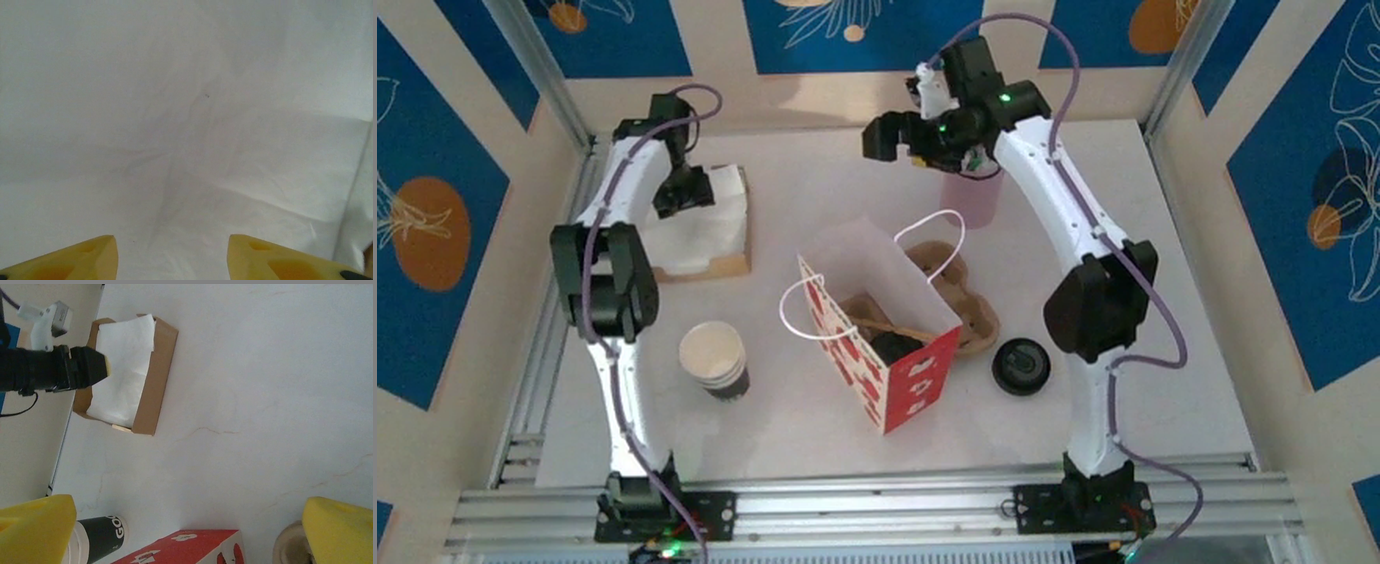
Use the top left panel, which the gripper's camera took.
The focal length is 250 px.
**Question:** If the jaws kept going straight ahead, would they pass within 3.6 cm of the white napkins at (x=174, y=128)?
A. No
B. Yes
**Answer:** B.

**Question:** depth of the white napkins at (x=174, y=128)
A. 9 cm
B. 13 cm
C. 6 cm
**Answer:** B.

